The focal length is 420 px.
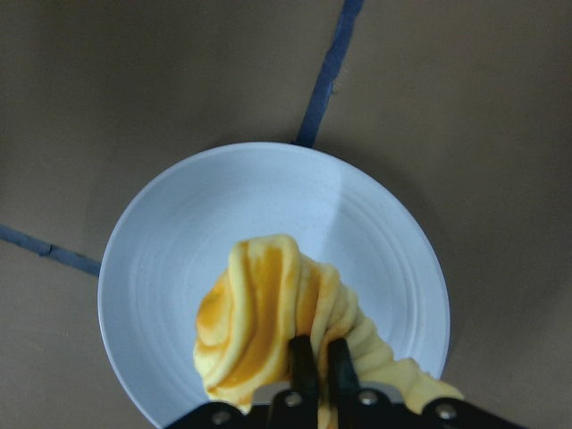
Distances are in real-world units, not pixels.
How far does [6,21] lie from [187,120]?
0.124m

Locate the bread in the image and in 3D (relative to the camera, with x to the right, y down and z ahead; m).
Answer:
[268,323], at (-0.007, 0.038, 0.147)

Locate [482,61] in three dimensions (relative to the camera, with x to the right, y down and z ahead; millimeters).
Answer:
(102, -81, 216)

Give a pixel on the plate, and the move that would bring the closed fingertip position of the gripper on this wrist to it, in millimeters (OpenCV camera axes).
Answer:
(170, 259), offset (-84, -31, 95)

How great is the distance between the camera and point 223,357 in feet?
0.484

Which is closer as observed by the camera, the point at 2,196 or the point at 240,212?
the point at 240,212

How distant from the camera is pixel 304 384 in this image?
0.123 metres

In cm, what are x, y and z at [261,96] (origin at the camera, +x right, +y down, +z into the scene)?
(-1.5, -6.7, 23.5)

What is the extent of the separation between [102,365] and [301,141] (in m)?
0.203

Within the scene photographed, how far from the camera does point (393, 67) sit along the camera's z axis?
0.222 m

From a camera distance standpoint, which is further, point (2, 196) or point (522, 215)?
point (2, 196)

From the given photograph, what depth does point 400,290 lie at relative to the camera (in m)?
0.235

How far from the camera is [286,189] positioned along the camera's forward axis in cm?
23.8

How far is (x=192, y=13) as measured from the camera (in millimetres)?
231

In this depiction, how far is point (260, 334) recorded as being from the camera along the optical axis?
14.7cm

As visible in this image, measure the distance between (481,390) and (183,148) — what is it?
0.231 m

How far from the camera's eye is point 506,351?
9.61 inches

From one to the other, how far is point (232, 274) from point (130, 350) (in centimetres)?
14.3
